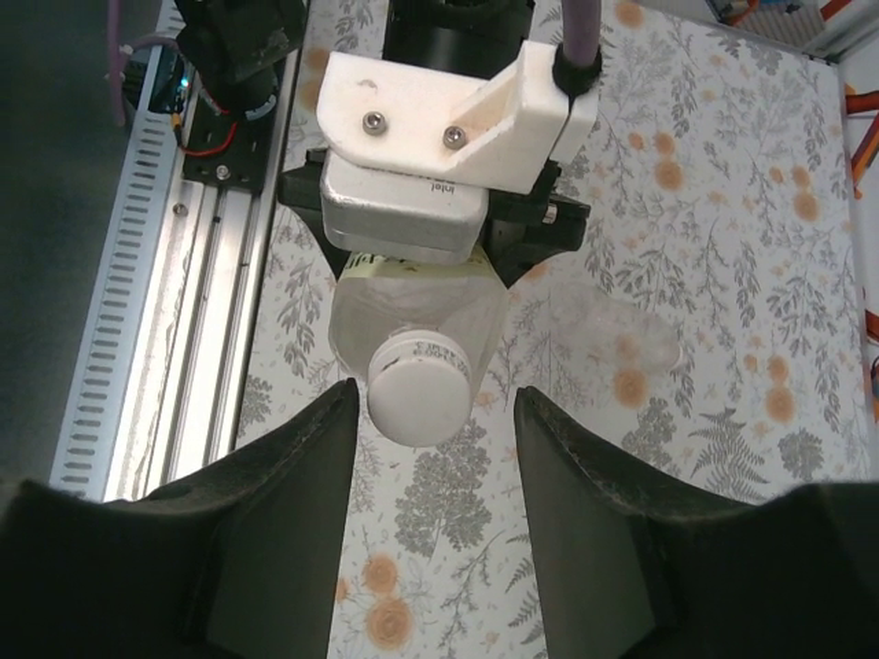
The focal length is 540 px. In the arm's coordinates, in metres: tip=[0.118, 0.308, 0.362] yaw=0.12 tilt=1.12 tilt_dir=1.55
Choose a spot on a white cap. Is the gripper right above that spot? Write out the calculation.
White cap: pixel (423, 389)
Where the gripper would land: (435, 396)
Offset right in the picture ≈ -0.004 m
Offset up in the picture ≈ 0.001 m
Picture right, in the arm's axes = (cos(yaw), sin(yaw)) = (cos(0.12), sin(0.12)) = (0.993, 0.120)
Picture up, in the arm's axes = (-sin(yaw), cos(yaw)) = (-0.120, 0.993)
Move = offset right × picture right + offset up × picture up = -0.004 × (0.993, 0.120) + 0.001 × (-0.120, 0.993) = (-0.004, 0.001) m
New position = tip + move = (0.118, 0.308) + (-0.004, 0.001) = (0.114, 0.309) m
Length of the move = √((-0.004)² + 0.001²) = 0.004 m
Lined up (within 0.02 m)? 0.004 < 0.02, so yes
